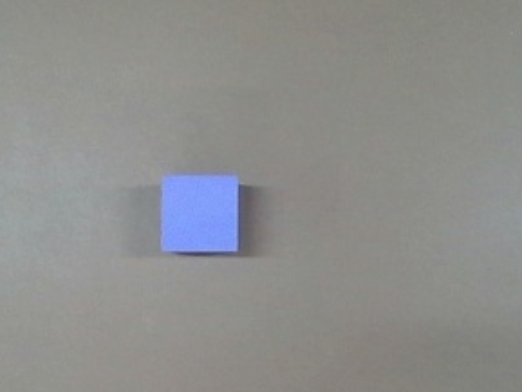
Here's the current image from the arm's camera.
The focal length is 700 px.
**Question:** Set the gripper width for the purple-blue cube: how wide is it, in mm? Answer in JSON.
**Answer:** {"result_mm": 60}

